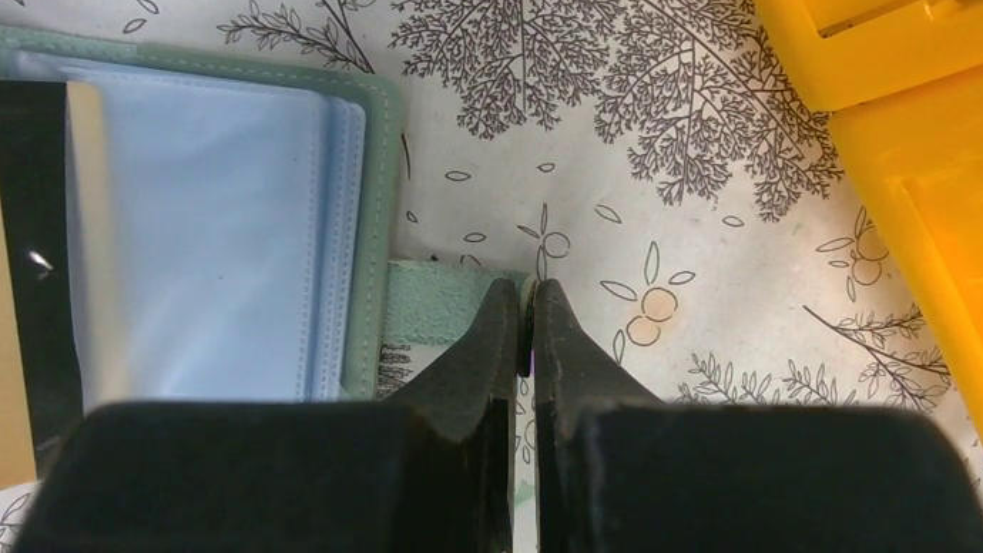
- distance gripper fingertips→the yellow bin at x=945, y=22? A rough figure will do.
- About 0.10 m.
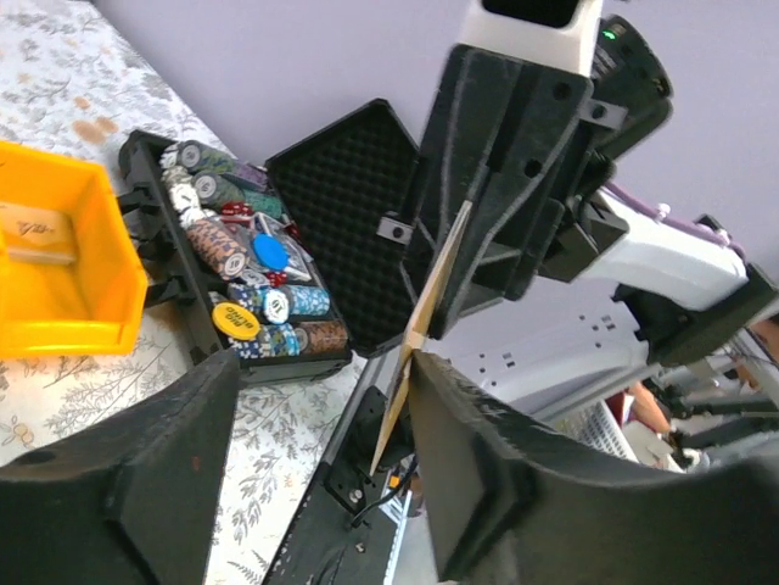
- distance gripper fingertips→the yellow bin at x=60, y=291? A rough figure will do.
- About 0.41 m.
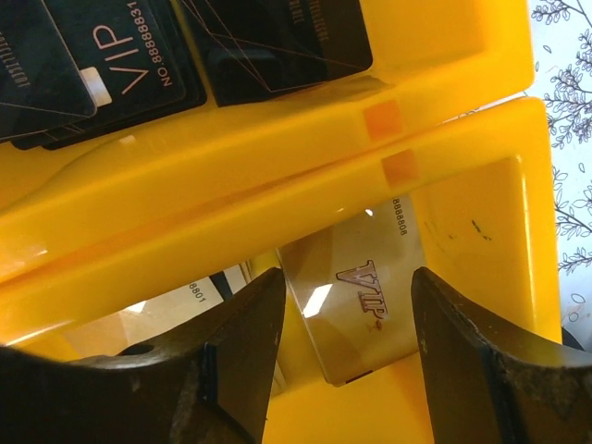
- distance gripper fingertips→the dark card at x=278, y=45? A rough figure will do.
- About 0.08 m.
